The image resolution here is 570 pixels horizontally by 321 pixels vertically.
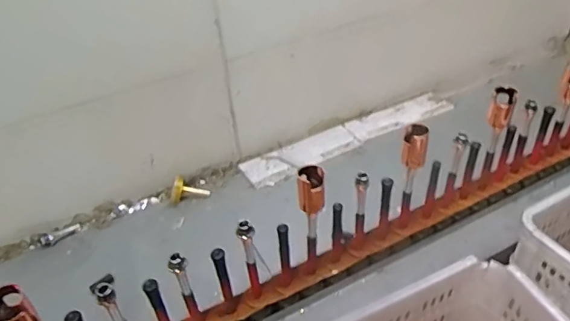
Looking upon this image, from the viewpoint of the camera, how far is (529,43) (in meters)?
1.54

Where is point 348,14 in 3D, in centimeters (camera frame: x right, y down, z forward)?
(15.0, -34.6, 110.0)

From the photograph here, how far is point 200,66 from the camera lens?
0.98m

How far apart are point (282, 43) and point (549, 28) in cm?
101.0

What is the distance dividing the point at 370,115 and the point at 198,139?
486 millimetres

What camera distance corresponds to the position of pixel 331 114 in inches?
48.18

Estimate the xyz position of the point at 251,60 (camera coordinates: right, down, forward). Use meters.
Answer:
(-0.073, -0.220, 1.021)

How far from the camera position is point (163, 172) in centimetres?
107.5

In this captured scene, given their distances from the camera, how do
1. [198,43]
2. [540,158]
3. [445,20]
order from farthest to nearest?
1. [445,20]
2. [540,158]
3. [198,43]

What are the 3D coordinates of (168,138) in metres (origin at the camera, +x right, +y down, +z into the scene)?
(-0.262, -0.049, 1.044)

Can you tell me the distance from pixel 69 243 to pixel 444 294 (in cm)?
74.7

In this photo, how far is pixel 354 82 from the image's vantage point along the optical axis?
1.21 metres

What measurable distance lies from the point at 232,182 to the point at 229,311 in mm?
365

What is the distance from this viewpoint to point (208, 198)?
3.476 ft

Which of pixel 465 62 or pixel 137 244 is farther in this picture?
pixel 465 62

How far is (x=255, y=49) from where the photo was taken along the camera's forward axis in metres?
1.01

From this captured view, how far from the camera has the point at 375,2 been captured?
44.46 inches

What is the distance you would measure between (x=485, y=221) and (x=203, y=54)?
684mm

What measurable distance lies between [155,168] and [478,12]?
106.2 centimetres

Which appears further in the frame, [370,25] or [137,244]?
[370,25]

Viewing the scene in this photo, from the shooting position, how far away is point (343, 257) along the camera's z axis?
0.86m

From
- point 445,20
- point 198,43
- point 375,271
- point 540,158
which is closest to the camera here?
point 375,271

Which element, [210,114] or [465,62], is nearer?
[210,114]
